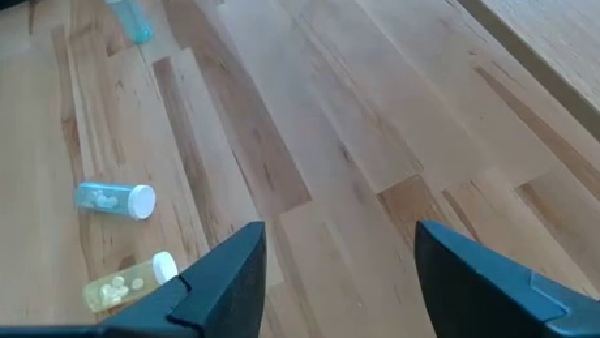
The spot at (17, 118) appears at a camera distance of 0.443 m.
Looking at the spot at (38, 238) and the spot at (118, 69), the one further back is the spot at (118, 69).
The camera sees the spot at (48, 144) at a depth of 0.415 m.
